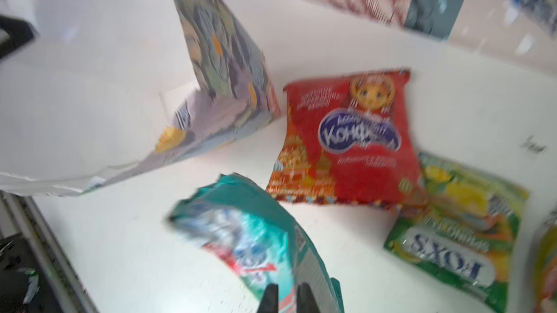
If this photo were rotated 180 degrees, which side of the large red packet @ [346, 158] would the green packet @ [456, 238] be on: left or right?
Left.
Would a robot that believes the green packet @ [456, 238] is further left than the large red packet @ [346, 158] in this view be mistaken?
Yes.
